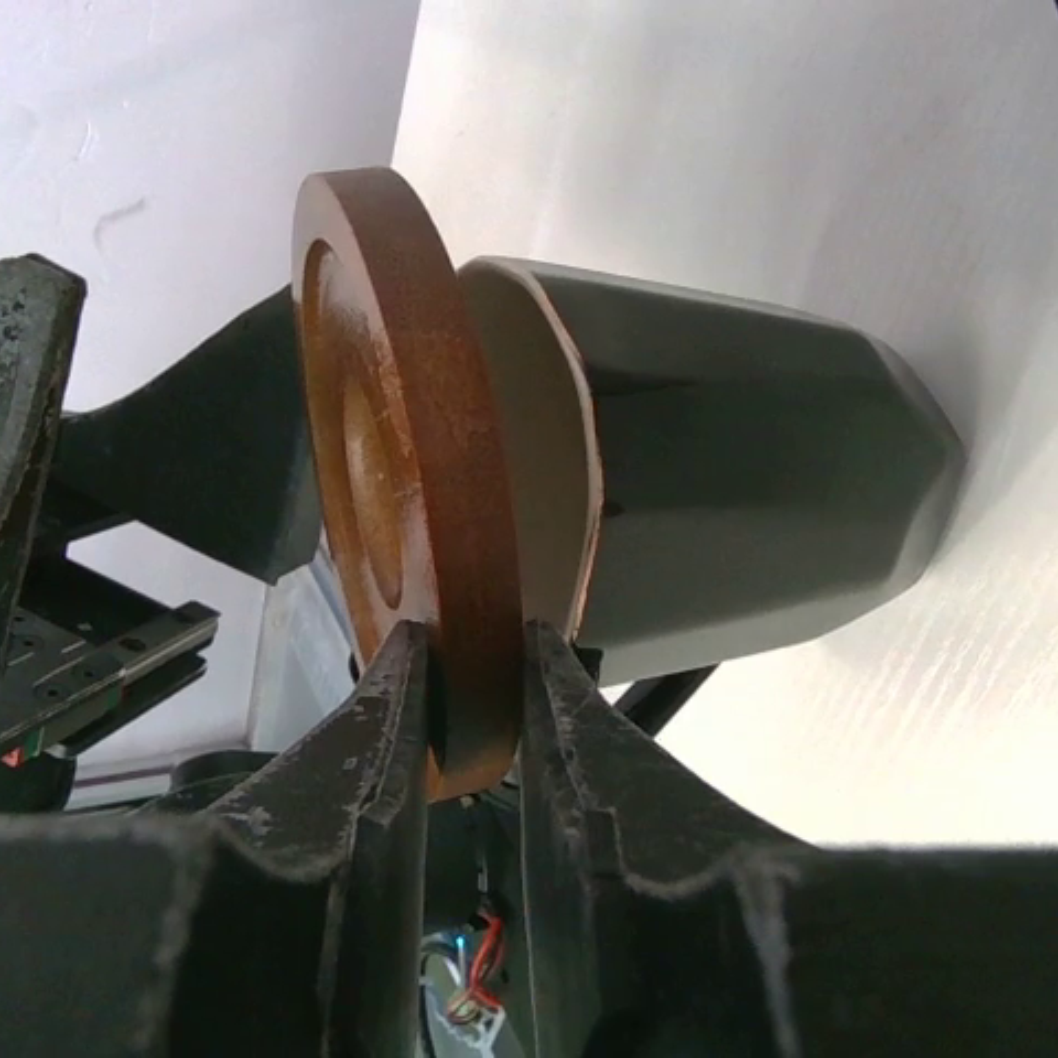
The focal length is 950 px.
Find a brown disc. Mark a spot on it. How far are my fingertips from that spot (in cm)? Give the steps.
Where the fingertips would meet: at (480, 637), depth ≈ 14.9 cm
Brown disc: at (402, 406), depth ≈ 12.1 cm
Forward = object depth − fingertip depth = 12.1 − 14.9 = -2.8 cm
Right of the fingertips ≈ -1.0 cm
Down from the fingertips ≈ -3.2 cm
Distance = √(forward² + right² + down²) = √((-2.8)² + (-1.0)² + (-3.2)²) = 4.4 cm
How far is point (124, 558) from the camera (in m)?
0.624
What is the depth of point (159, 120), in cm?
48.1
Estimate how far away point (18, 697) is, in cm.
17.5
